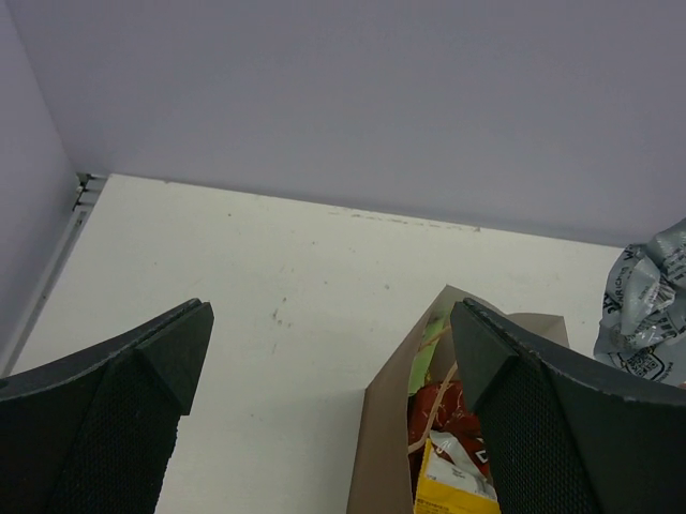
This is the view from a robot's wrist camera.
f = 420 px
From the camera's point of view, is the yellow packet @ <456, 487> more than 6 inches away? Yep.
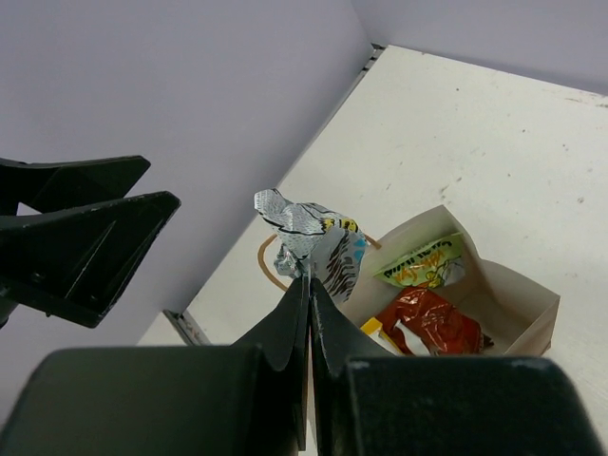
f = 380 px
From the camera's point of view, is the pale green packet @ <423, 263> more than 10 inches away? Yep.
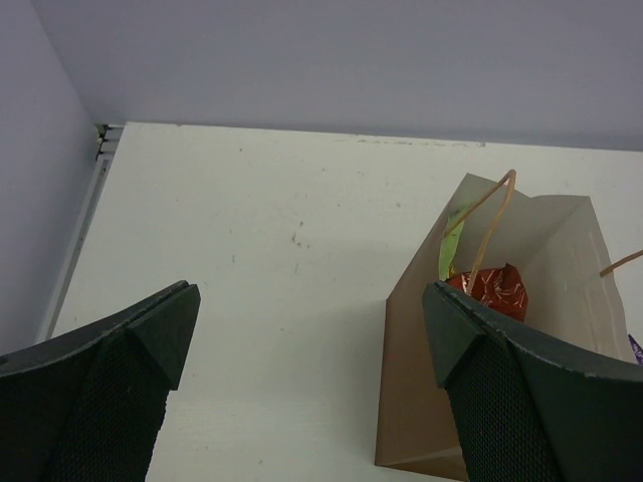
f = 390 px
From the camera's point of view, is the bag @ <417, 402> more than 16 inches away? Nope.
